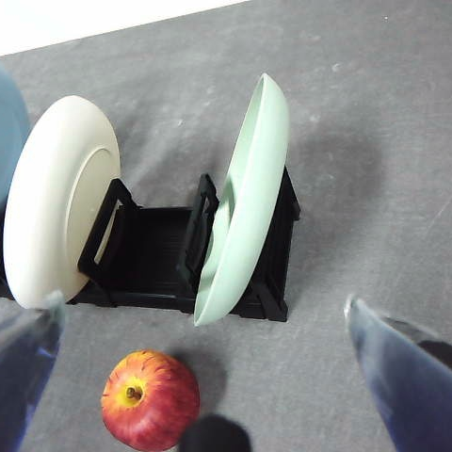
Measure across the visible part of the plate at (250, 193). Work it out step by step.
Real size ≈ 16.3 cm
Edge pixels: (213, 321), (280, 88)
Size in the image = √((280 - 213)² + (321 - 88)²) = 242 px
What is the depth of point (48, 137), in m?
0.320
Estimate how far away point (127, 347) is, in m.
0.419
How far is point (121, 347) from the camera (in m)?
0.422
